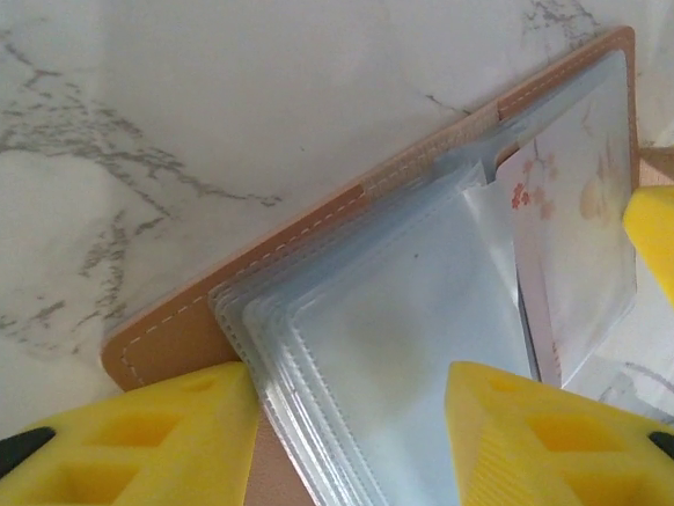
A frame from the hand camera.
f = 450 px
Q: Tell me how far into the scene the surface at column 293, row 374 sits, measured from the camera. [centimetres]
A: 8.8
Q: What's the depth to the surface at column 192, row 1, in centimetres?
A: 7.0
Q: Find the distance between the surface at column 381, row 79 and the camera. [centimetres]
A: 9.2
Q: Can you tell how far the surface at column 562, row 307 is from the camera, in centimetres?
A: 13.8
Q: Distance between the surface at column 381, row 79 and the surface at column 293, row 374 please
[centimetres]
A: 6.2
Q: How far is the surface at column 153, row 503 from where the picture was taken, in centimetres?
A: 5.2
